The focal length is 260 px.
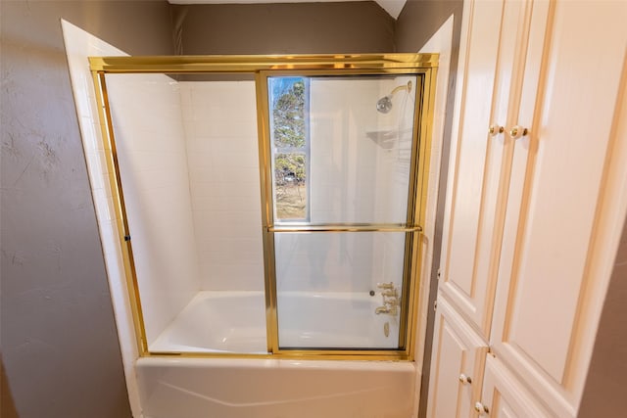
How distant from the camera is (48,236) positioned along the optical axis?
98 centimetres

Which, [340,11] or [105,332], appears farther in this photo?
[340,11]

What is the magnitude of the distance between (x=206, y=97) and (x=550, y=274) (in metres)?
2.29

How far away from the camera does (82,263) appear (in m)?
1.13

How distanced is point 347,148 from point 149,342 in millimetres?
1814

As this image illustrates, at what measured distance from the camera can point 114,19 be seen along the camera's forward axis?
1.37 metres

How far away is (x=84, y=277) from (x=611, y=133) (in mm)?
1685

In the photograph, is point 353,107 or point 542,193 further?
point 353,107

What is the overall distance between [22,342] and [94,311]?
301 mm

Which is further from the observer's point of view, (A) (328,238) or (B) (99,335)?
(A) (328,238)

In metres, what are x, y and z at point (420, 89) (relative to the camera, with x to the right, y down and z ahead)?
(0.52, -0.58, 1.29)

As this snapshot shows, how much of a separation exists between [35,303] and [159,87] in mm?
1453

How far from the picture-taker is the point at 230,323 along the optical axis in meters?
2.26

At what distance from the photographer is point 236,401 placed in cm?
149

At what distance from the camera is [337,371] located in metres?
1.43

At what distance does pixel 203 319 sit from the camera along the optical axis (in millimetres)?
2160

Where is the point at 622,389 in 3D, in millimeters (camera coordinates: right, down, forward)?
(537, 313, 459)

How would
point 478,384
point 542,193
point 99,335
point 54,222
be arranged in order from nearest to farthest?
point 542,193
point 478,384
point 54,222
point 99,335

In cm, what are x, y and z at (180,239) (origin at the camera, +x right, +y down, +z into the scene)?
(-104, 24, 207)

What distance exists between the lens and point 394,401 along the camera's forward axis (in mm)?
1438

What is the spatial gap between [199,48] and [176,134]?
69 cm

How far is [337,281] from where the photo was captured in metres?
2.24

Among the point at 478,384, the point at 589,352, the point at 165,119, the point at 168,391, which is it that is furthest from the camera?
the point at 165,119
